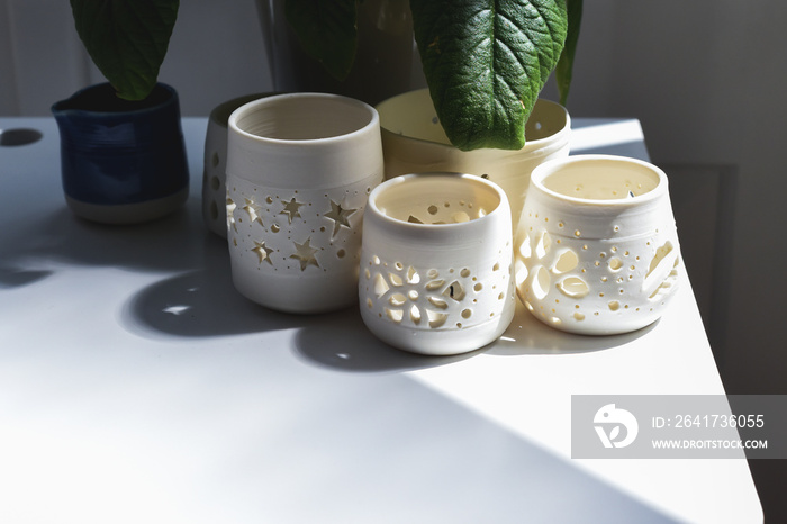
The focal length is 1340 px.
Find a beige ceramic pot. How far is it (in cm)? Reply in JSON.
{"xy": [437, 152], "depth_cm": 71.1}
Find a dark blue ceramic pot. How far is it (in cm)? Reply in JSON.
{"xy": [121, 154], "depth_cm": 79.7}
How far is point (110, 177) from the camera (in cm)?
80.3
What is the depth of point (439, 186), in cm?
70.8
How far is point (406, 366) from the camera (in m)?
0.683
